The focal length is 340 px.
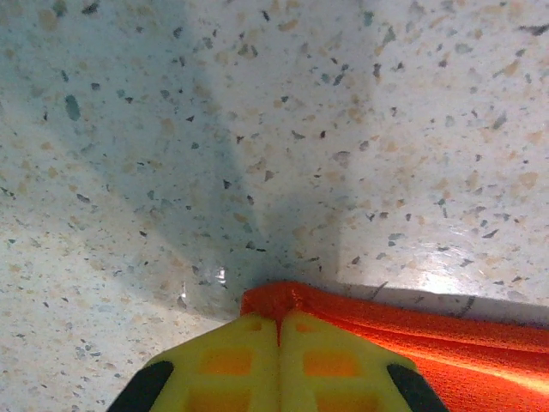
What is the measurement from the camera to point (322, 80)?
0.07m

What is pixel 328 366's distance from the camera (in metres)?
0.07

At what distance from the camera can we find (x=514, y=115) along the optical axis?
0.07 m

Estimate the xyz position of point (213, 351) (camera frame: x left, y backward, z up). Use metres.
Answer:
(0.013, -0.068, -0.030)

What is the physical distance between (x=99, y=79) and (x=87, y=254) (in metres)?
0.05

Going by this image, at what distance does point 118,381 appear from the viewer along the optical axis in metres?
0.11

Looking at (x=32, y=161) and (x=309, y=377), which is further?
(x=32, y=161)

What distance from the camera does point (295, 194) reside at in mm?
79

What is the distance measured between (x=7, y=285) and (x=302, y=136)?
0.320 feet

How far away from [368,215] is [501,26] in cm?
4.5

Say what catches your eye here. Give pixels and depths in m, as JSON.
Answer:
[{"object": "t-shirt", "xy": [283, 302], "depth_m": 0.086}]

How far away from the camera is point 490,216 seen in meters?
0.08

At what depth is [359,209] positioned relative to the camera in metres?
0.08

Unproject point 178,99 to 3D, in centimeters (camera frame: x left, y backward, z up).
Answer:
(2.1, -7.3, 2.3)

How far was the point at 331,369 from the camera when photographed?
0.06 meters

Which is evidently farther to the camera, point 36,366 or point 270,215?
point 36,366

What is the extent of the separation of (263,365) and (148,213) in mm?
46
